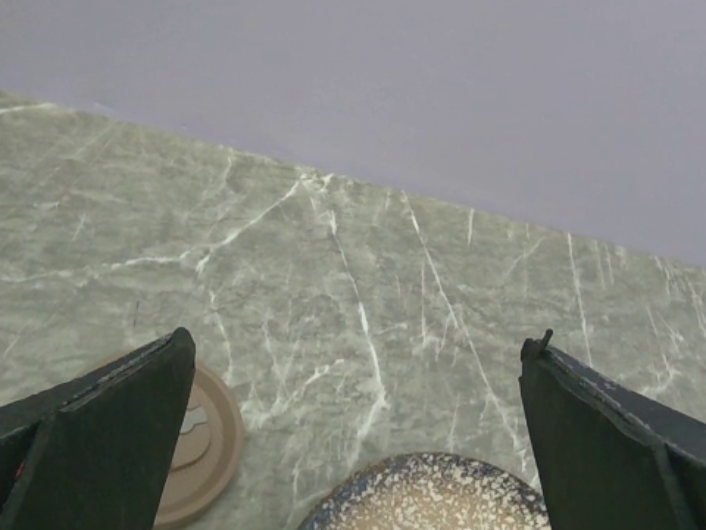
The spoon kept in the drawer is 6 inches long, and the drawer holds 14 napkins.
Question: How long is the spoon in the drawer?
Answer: 6 inches

Question: Is it more than 80 cm from the camera to point (30, 19)?
Answer: nope

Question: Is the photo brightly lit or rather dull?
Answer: Rather dull

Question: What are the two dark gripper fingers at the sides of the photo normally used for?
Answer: They are used to grip and pick up objects.

Question: please estimate depth for point (681, 433)
Answer in centimeters. Tell me briefly.
Answer: Close to 8.2 cm.

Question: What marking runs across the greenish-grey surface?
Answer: White marble-like veins

